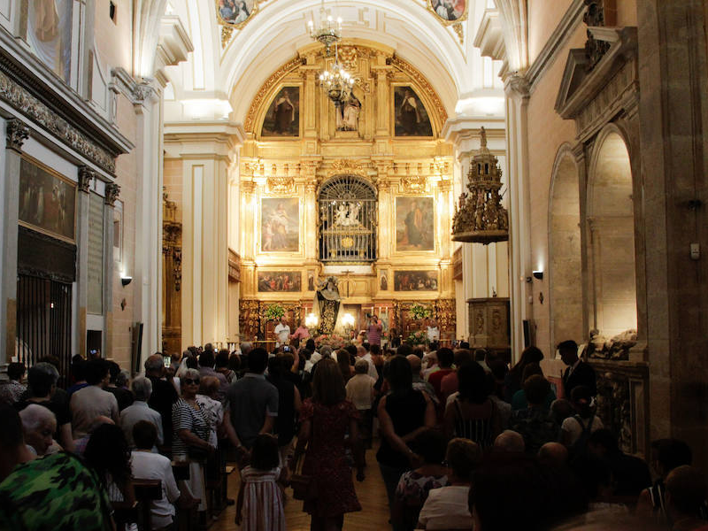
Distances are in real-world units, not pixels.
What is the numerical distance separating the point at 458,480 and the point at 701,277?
4.63 meters

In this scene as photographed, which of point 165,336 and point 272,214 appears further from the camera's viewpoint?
point 272,214

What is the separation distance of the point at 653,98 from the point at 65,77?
340 inches

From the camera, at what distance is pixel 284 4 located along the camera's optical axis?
26.8m

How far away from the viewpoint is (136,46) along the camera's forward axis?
16284 mm

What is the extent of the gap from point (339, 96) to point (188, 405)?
2030 cm

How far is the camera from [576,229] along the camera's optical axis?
14296 mm

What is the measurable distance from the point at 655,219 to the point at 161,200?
1180 cm

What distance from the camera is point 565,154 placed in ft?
43.9

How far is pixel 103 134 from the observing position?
13533 mm

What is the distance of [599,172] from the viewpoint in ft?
37.8

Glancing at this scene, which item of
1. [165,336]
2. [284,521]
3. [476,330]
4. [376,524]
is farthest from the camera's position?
[165,336]

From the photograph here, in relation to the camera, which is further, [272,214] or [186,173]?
[272,214]

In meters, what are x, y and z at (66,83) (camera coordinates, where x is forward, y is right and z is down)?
(12.39, -4.31, -2.73)

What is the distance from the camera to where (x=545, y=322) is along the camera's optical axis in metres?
14.7

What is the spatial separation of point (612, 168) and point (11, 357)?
8.25m

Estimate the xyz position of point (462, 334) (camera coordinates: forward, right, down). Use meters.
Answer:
(27.36, 3.60, 2.31)

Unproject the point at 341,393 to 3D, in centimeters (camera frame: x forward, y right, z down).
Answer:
(606, -9, 94)

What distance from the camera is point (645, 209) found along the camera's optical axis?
842 cm

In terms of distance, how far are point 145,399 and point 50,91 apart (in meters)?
6.17

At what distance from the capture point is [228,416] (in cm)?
663

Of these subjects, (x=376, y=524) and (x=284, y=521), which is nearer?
(x=284, y=521)

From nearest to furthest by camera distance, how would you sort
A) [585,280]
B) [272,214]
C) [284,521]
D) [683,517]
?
[683,517] < [284,521] < [585,280] < [272,214]
